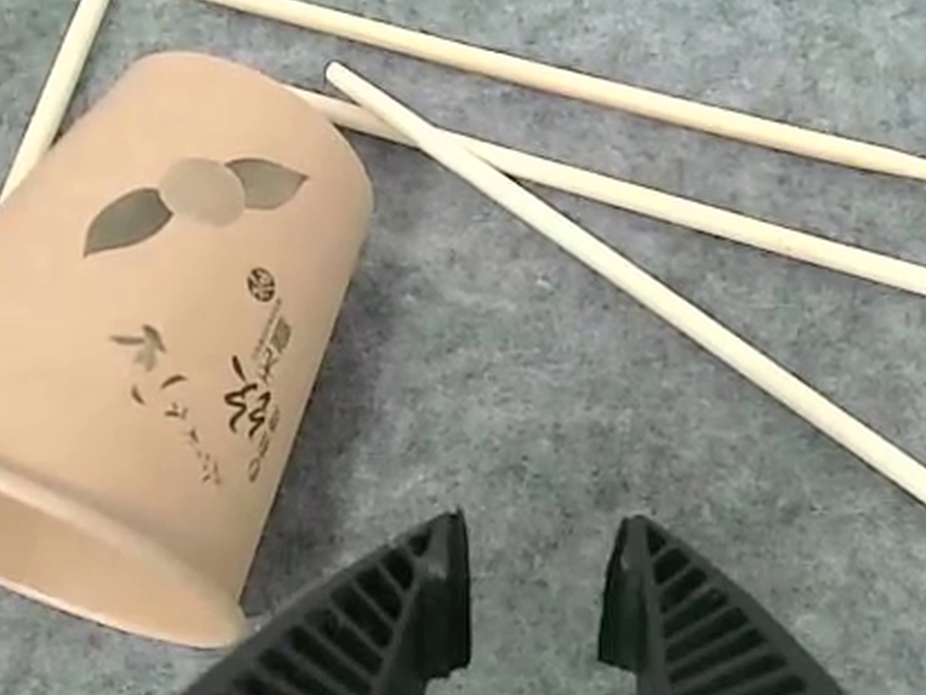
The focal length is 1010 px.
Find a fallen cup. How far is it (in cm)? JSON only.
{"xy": [127, 394], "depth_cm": 14.3}
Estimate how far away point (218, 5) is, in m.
0.25
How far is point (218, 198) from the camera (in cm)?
16.4
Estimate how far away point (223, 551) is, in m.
0.15
